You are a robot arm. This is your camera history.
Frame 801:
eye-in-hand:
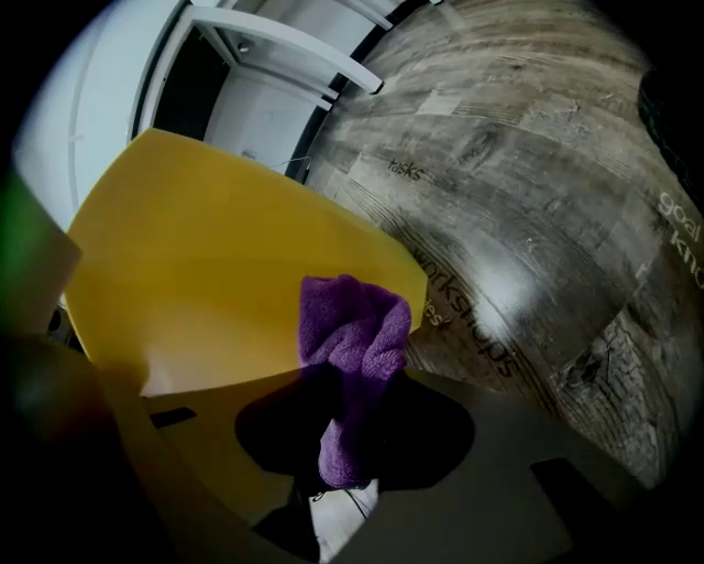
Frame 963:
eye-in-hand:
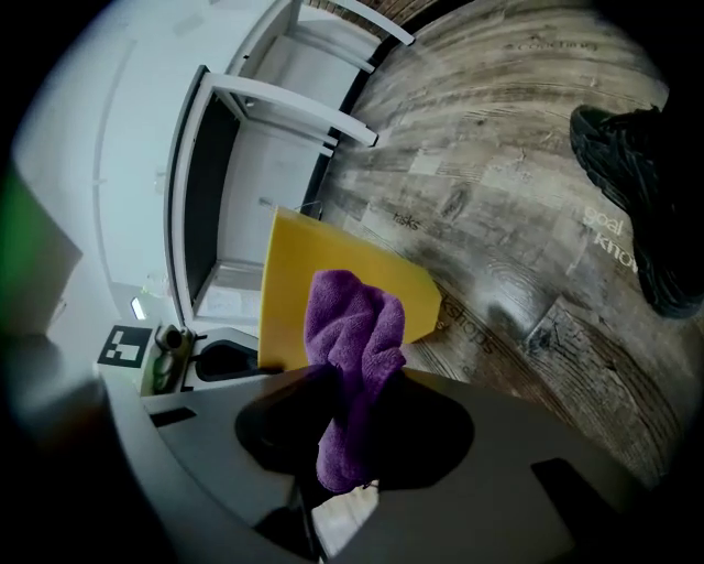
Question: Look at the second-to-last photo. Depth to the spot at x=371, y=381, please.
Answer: roughly 90 mm

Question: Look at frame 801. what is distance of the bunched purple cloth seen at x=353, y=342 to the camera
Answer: roughly 99 mm

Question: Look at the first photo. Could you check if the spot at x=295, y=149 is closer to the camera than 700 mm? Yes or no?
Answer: no

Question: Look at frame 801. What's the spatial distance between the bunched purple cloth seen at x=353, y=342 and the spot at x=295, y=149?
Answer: roughly 1369 mm

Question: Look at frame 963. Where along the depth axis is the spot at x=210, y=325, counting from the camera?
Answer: roughly 737 mm

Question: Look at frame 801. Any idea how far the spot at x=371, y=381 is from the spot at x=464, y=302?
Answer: roughly 143 mm

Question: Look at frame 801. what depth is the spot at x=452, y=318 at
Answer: roughly 179 mm

